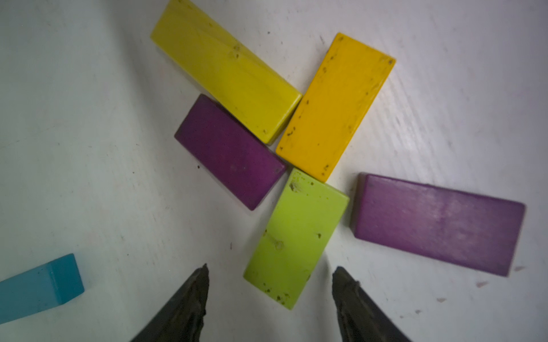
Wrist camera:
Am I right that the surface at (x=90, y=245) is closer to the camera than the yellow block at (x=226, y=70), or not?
No

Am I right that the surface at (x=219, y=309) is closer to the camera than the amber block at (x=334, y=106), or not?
No

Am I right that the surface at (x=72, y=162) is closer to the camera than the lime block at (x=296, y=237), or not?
No

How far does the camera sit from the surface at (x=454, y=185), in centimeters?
I'd say 9.2 centimeters.

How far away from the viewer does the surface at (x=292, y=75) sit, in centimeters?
Looks like 10.6 centimeters.

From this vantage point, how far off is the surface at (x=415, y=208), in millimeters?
Estimated at 85 millimeters.

